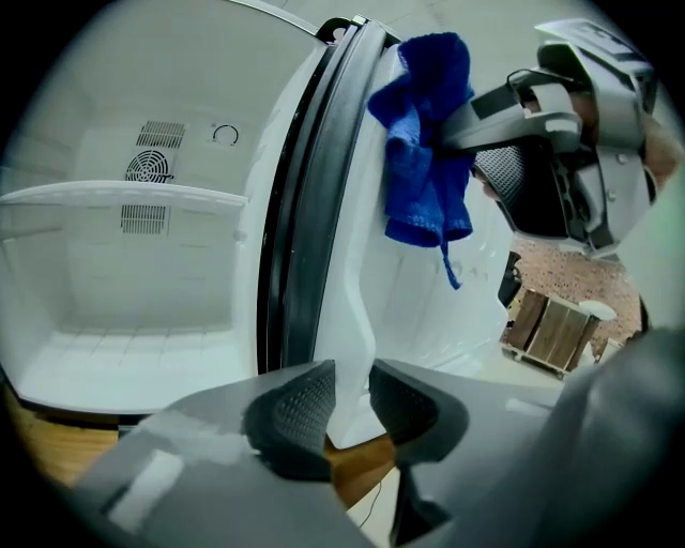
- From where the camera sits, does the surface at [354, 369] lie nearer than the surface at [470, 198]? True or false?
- true
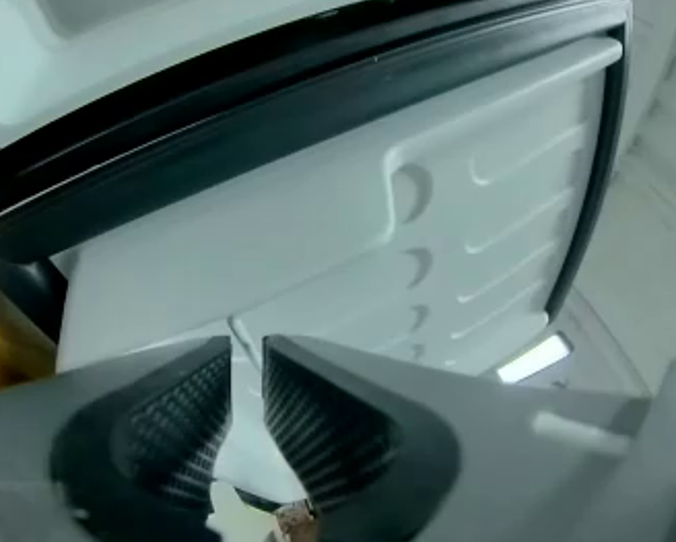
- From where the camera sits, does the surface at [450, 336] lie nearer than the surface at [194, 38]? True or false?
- false
